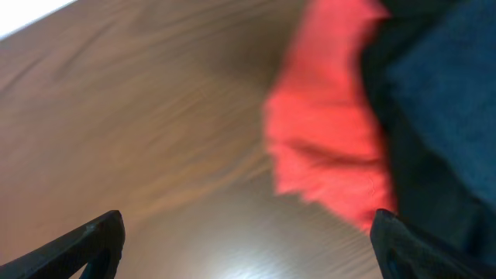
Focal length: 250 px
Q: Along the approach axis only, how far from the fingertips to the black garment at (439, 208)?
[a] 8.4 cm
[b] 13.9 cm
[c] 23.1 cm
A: [b] 13.9 cm
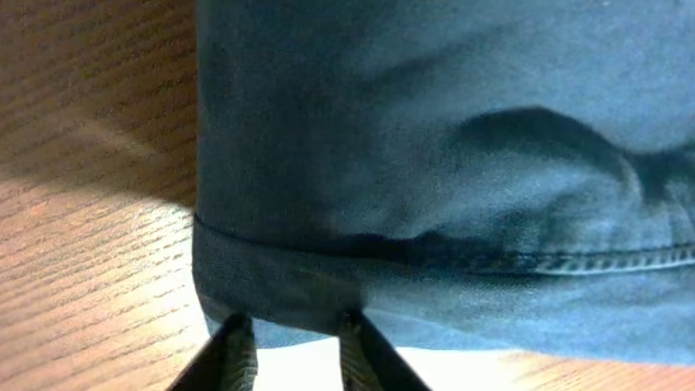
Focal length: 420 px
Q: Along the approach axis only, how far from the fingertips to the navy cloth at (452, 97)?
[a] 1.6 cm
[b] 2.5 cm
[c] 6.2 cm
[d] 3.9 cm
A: [d] 3.9 cm
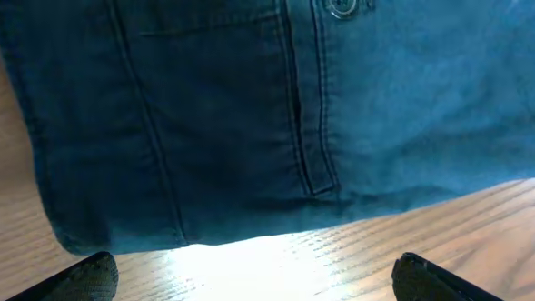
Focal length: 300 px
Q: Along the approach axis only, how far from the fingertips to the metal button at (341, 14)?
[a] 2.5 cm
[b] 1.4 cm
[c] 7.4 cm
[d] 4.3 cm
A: [c] 7.4 cm
